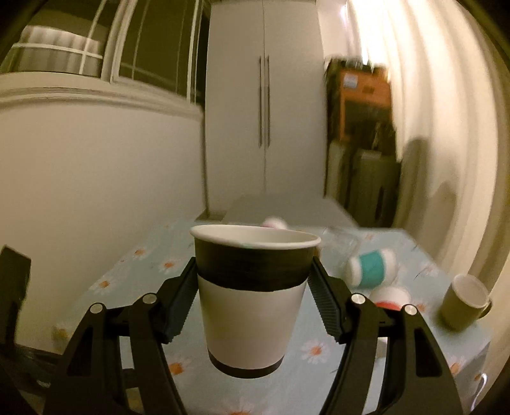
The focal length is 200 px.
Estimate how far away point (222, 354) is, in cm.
8.8
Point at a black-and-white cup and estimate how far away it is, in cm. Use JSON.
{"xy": [254, 298], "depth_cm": 7.9}
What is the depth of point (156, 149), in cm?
94.4
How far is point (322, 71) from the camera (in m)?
1.217
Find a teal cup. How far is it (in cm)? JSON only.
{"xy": [371, 267], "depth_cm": 28.5}
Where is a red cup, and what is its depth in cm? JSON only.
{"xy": [391, 297], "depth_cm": 19.4}
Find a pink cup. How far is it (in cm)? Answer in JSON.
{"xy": [274, 222], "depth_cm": 43.4}
